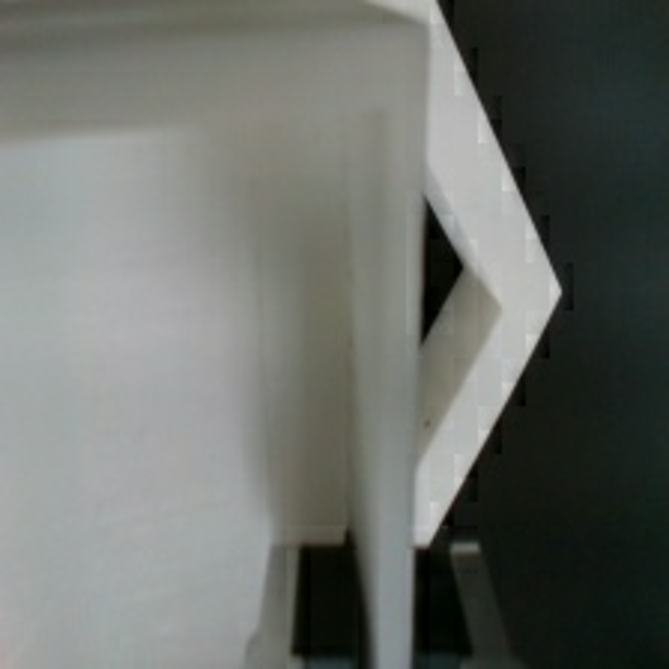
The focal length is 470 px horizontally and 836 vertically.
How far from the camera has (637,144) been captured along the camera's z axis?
217mm

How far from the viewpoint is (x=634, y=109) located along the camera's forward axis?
213mm

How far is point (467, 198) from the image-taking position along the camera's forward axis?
6.70 inches

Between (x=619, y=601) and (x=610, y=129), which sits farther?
(x=619, y=601)

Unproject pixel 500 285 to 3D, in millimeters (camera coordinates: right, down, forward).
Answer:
(63, -10, 184)

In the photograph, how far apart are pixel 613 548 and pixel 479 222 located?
17.2 centimetres

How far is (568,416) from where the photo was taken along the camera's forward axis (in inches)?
9.50

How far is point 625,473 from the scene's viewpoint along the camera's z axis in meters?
0.262

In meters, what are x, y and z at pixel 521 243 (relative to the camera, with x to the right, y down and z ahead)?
(0.070, -0.019, 0.182)

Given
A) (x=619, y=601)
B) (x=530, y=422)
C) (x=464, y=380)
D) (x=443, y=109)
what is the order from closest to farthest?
(x=443, y=109) < (x=464, y=380) < (x=530, y=422) < (x=619, y=601)

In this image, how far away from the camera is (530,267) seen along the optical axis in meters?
0.185

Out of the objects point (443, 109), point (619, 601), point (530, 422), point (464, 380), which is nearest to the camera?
point (443, 109)

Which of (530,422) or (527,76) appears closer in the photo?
(527,76)

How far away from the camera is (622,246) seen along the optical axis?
22.8cm

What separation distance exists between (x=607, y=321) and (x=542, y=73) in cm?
8.5

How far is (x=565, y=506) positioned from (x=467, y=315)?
10.6cm

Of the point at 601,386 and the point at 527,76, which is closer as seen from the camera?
the point at 527,76

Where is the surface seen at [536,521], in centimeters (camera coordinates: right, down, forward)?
(10.4, 5.7, 25.1)

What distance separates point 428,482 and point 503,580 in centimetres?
8.7

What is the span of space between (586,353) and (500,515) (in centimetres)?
6.2

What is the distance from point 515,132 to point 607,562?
0.165 meters

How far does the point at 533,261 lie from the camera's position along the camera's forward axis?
0.608ft

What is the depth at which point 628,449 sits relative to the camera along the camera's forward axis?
0.849 feet
